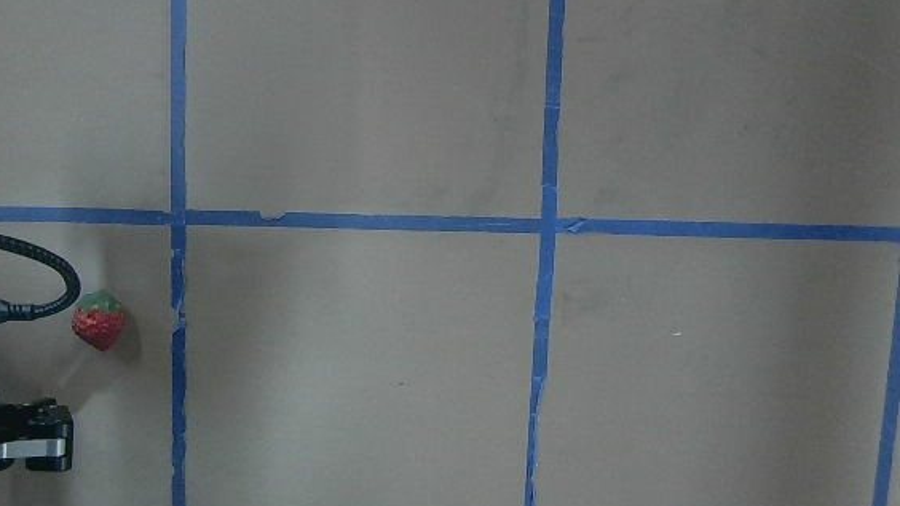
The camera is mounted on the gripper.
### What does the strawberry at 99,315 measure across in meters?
0.032 metres

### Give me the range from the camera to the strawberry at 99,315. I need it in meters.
0.468 metres

